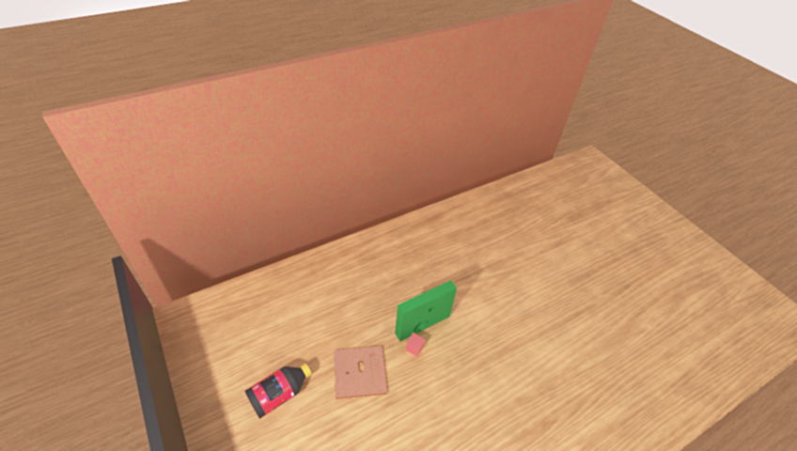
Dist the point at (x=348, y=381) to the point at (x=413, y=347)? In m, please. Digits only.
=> 0.17
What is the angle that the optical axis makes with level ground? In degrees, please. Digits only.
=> 48
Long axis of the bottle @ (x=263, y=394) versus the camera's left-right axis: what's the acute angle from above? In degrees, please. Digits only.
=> 38
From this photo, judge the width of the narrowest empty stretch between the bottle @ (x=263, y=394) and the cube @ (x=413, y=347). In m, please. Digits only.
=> 0.24
